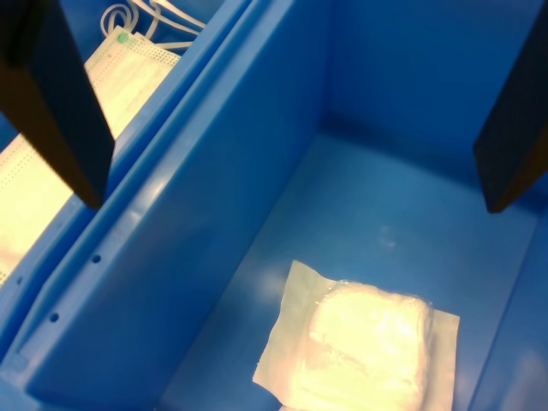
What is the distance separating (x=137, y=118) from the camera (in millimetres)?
181

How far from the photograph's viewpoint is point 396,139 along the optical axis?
29.6cm

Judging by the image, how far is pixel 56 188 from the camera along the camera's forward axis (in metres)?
0.290

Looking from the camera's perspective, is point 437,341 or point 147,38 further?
point 147,38

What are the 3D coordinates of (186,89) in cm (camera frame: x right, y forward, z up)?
(-3.2, 18.9, 4.1)

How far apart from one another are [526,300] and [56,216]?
200 mm

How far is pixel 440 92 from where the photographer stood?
0.255 meters

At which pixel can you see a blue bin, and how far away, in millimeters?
(215, 215), 222 millimeters

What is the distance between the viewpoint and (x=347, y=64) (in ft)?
0.888

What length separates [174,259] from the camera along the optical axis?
0.663 feet

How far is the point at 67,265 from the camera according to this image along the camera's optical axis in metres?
0.157

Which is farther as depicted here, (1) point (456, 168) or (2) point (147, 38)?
(2) point (147, 38)

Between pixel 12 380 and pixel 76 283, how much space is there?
3.1 cm

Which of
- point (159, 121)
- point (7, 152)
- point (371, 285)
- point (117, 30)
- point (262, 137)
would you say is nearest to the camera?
point (159, 121)

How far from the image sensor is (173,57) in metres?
0.330

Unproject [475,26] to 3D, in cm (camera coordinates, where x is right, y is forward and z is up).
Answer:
(8.2, 21.9, 7.3)

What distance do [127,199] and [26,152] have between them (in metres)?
0.165

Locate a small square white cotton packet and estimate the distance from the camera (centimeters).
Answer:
[360,351], 22.9 centimeters

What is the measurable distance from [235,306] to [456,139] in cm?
14.3
